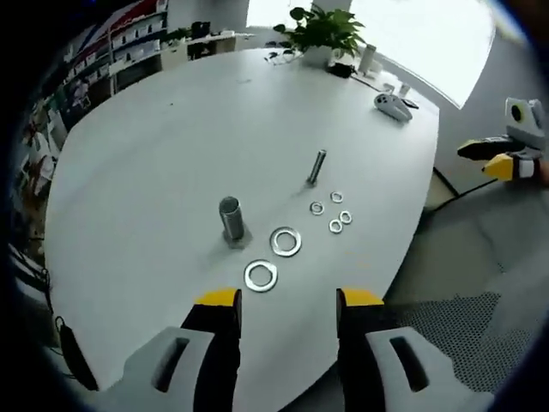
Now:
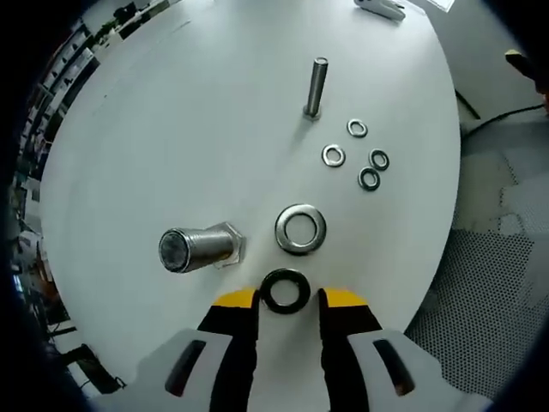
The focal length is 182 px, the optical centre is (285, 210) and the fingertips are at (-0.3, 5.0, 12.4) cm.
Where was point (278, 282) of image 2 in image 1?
[259, 268]
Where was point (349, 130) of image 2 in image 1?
[331, 197]
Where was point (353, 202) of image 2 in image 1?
[322, 237]
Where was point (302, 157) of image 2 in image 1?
[298, 204]
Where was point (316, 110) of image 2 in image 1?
[314, 180]
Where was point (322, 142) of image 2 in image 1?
[312, 199]
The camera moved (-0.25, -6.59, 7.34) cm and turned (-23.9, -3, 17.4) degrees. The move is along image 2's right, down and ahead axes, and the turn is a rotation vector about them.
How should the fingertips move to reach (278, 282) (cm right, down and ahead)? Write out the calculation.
In image 1: (259, 268)
Lens distortion: small
Corrected for the turn = (259, 268) rotated by (23.9, 3, -17.4) degrees = (276, 195)
Shift in y = 195 - 282 = -87 px
Pixels from centre = 195 - 210 = -15 px
Depth = (focal length * move down - pixels from centre * move ahead) / shift = (182 * (-6.59) - (-15) * 7.34) / (-87) = (-1199.38 - (-110.1)) / (-87) = -1089.28 / (-87) = 12.5 cm
Right of the camera: about -0.5 cm
Down from the camera: about 5.3 cm
Offset = (right, down, depth) - fingertips = (-0.5, 5.3, 12.5) - (-0.3, 5.0, 12.4) = (-0.2, 0.3, 0.1) cm
Is that point where the fingertips would close? yes
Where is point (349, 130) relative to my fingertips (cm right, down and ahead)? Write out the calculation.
In image 1: (331, 197)
Lens distortion: too large to triangulate
Depth by eye: about 14.0 cm
Right of the camera: about 5.5 cm
Down from the camera: about -6.8 cm
Offset = (right, down, depth) - fingertips = (5.5, -6.8, 14.0) - (-0.3, 5.0, 12.4) = (5.8, -11.8, 1.6) cm
Is that point where the fingertips would close? no
